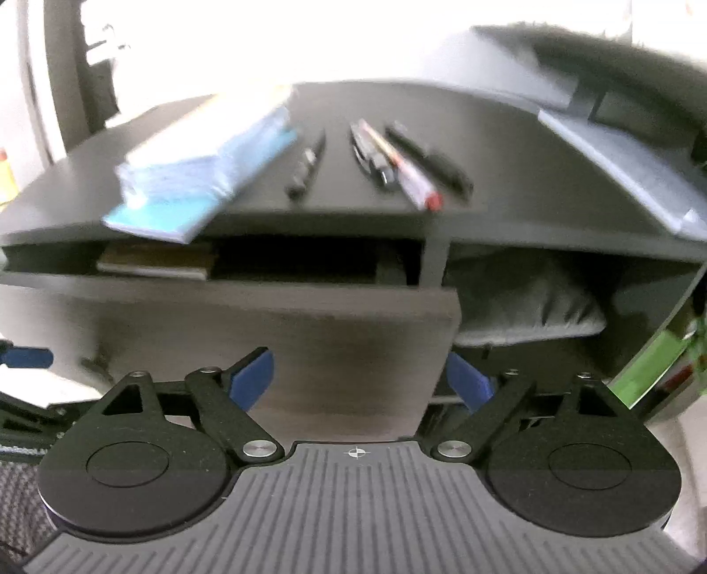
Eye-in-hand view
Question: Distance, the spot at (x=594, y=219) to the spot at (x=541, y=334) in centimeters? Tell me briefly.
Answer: As the crow flies, the spot at (x=594, y=219) to the spot at (x=541, y=334) is 25.7 centimetres.

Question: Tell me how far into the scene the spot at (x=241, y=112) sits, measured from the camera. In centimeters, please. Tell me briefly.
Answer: From the lens, the spot at (x=241, y=112) is about 22.3 centimetres away.

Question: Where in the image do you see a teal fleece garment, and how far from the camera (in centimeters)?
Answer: I can't see the teal fleece garment here.

